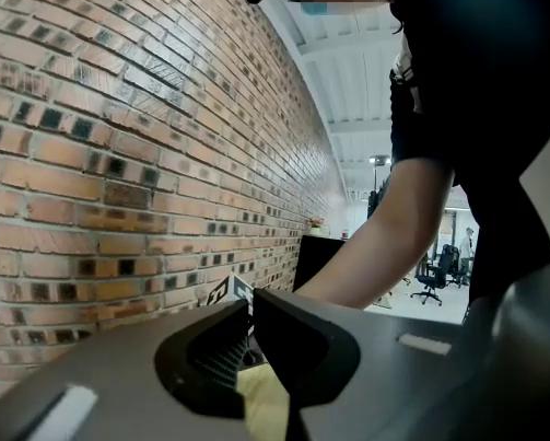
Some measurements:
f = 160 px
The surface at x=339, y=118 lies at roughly 8 feet from the camera.
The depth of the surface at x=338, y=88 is 6 feet.
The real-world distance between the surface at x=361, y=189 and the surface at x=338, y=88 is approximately 10 feet.
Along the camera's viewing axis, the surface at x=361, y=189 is 14 feet out.
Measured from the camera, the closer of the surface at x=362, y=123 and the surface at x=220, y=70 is the surface at x=220, y=70.
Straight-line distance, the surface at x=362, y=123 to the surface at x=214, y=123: 10 feet.
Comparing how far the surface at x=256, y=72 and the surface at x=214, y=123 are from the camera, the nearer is the surface at x=214, y=123.
